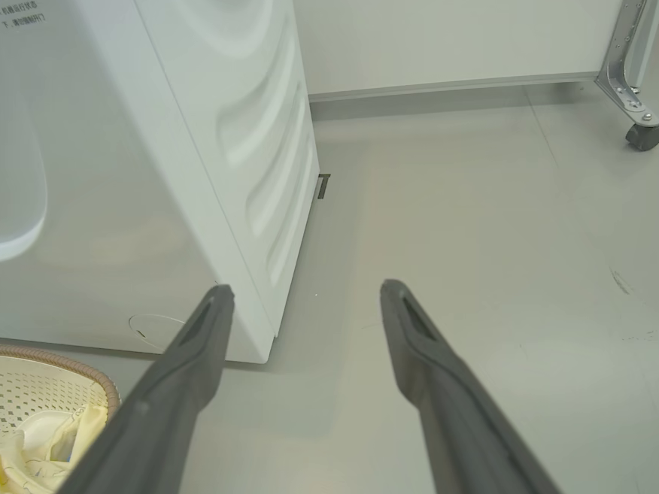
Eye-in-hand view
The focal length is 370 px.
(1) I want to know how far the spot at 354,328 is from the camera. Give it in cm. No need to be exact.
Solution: Maybe 52 cm.
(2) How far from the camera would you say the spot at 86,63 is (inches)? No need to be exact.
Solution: The depth is 8 in.
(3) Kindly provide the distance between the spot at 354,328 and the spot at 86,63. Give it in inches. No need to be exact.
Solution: Looks like 17 in.
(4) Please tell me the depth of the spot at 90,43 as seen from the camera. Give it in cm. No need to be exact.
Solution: I'd estimate 19 cm.
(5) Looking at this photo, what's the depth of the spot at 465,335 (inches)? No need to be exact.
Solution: 20 in or so.
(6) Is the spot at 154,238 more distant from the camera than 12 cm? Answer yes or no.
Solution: Yes.
